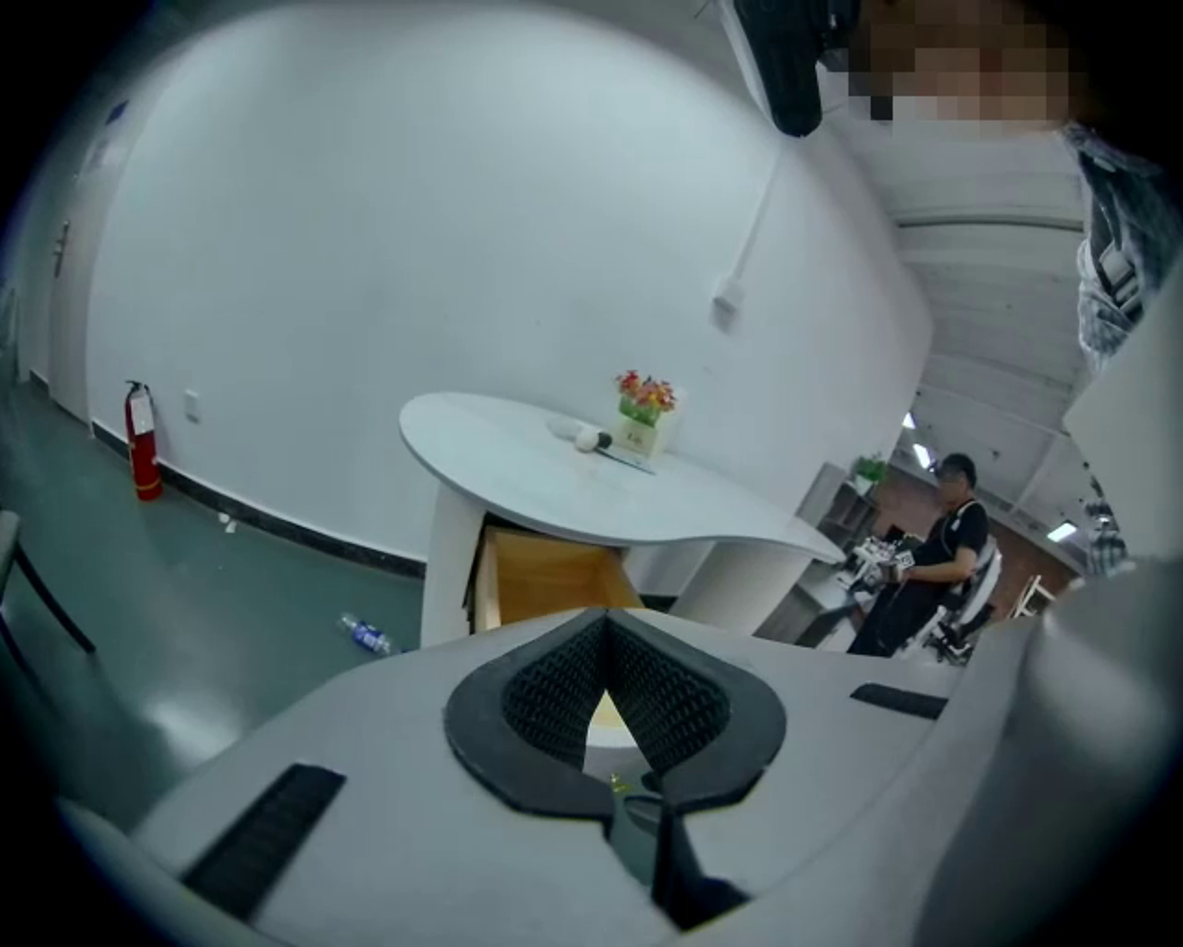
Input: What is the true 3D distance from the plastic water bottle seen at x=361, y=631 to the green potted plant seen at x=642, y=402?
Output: 0.987 metres.
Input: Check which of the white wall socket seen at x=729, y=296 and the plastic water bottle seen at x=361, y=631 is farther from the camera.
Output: The white wall socket.
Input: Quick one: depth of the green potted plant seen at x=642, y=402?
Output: 0.620 metres.
